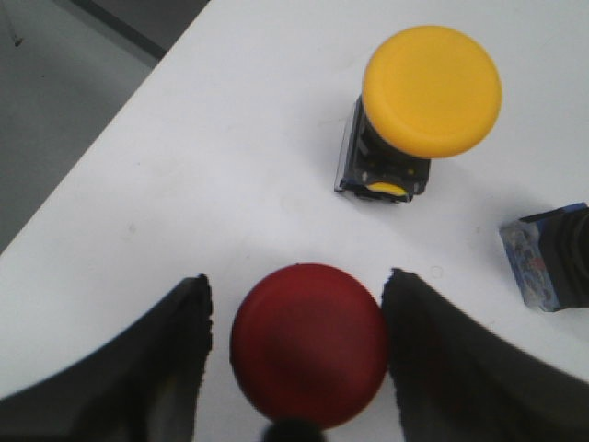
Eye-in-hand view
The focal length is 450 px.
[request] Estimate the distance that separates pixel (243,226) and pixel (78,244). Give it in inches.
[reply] 2.6 inches
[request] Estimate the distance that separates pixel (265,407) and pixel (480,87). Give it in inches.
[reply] 3.9 inches
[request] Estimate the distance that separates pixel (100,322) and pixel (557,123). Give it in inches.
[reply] 8.4 inches
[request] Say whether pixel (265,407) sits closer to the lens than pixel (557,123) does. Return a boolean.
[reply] true
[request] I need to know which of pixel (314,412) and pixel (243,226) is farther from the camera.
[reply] pixel (243,226)
